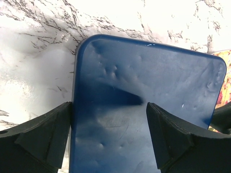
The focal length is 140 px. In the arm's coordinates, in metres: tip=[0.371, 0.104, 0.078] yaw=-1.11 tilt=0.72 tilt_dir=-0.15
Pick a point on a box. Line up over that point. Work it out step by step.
Box: pixel (144, 72)
Where the gripper would land: (110, 106)
Gap right in the picture ≈ 0.034 m
Gap up in the picture ≈ 0.035 m
Picture right, in the arm's axes = (cos(yaw), sin(yaw)) = (cos(-1.11), sin(-1.11)) = (0.445, -0.896)
Picture up, in the arm's axes = (-sin(yaw), cos(yaw)) = (0.896, 0.445)
Move = gap right × picture right + gap up × picture up = 0.034 × (0.445, -0.896) + 0.035 × (0.896, 0.445) = (0.046, -0.015) m
Target = tip + move = (0.371, 0.104) + (0.046, -0.015) = (0.417, 0.089) m
Length of the move = √(0.046² + (-0.015)²) = 0.048 m
Already lined up (within 0.02 m)? 0.048 ≥ 0.02, so no
